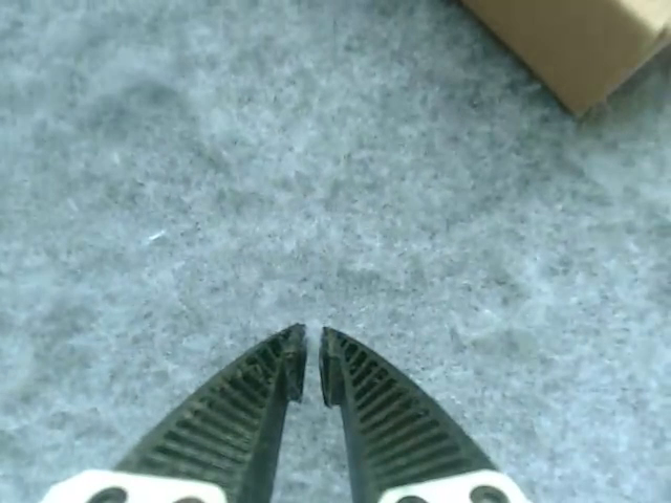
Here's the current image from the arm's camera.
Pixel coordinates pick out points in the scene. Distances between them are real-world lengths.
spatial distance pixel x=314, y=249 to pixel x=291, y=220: 1.1 centimeters
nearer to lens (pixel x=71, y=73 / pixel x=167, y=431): Pixel x=167, y=431
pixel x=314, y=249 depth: 13.9 centimeters
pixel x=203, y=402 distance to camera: 9.3 centimeters
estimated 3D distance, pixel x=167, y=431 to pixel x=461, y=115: 11.5 centimeters
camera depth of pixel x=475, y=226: 13.7 centimeters
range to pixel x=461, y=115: 14.3 centimeters
